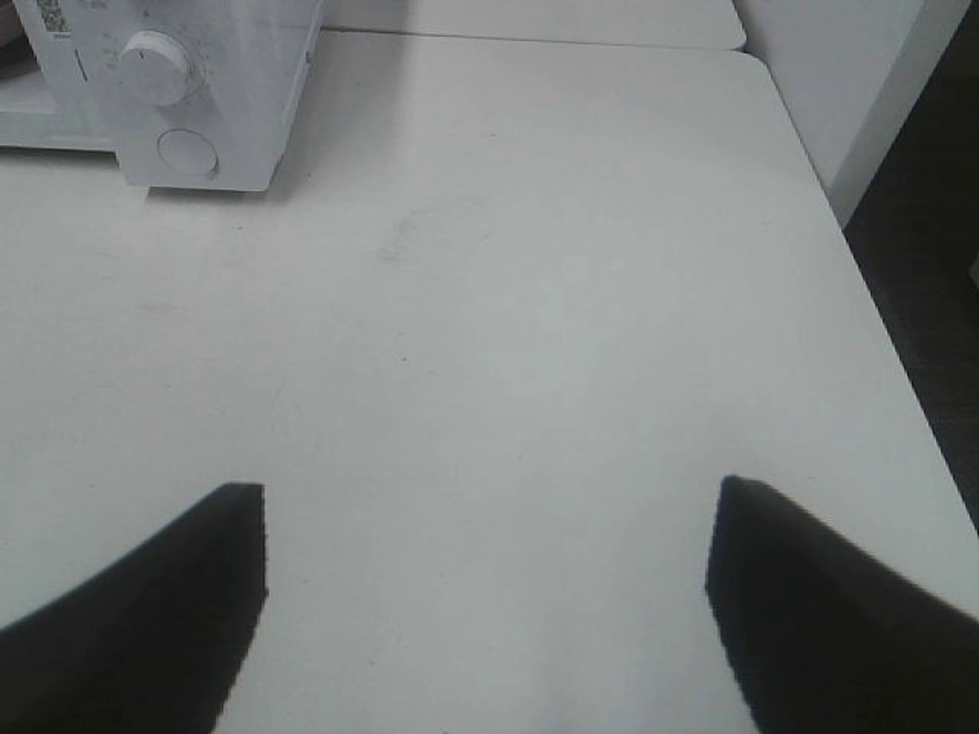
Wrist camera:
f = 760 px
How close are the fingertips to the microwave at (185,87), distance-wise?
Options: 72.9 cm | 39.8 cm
39.8 cm
